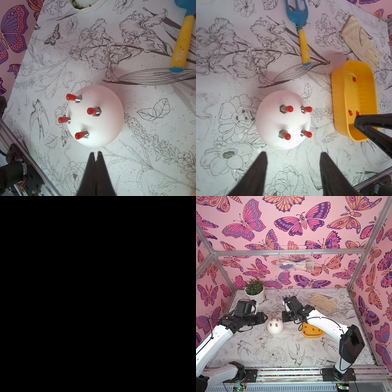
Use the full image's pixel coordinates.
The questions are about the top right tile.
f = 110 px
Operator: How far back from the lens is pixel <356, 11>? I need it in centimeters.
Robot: Looks like 50.3 centimeters.
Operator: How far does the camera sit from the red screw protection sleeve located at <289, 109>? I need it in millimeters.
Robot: 171 millimeters from the camera.
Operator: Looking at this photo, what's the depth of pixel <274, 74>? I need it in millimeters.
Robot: Estimated at 307 millimeters.
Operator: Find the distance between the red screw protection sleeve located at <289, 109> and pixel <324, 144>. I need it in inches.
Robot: About 10.0 inches, straight-line.
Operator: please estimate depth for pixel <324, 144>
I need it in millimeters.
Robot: Somewhere near 362 millimeters.
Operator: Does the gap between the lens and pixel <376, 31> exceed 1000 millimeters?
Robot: No
